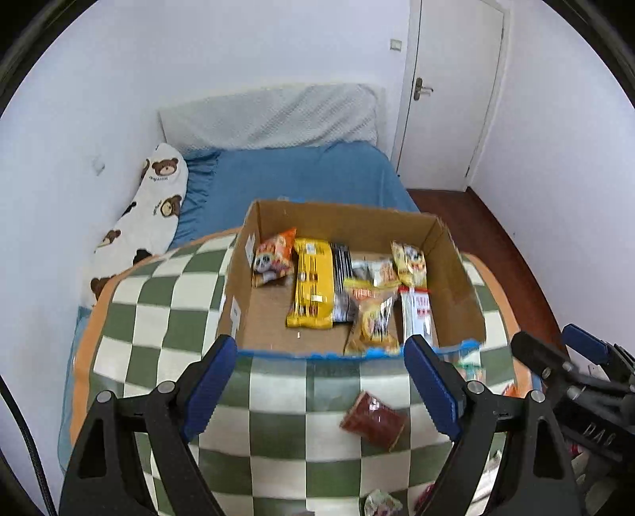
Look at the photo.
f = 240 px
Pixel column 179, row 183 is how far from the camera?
Looks like 1122 mm.
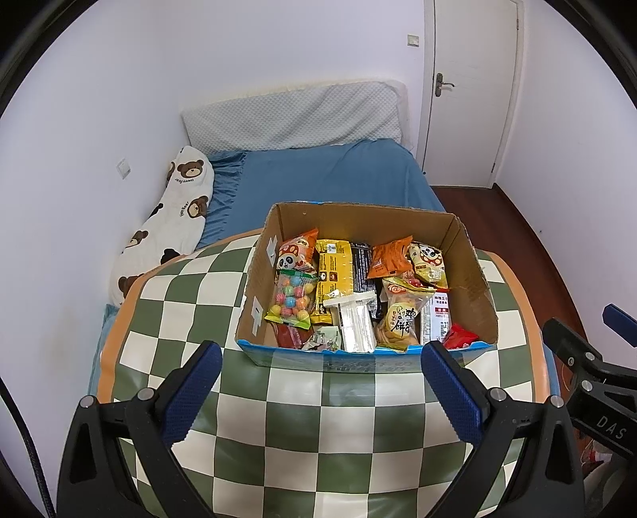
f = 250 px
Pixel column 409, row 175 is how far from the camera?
Looks like 1188 mm.
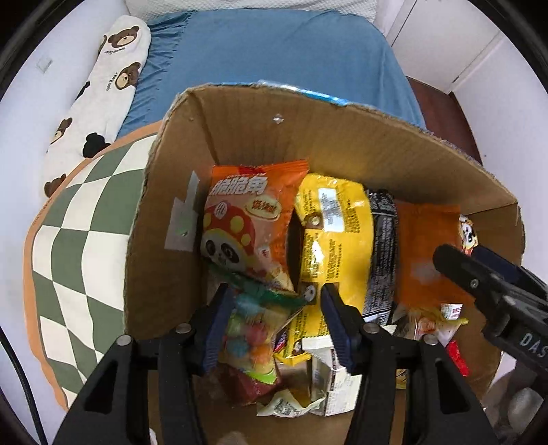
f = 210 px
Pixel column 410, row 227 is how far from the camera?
Looks like 158 mm.
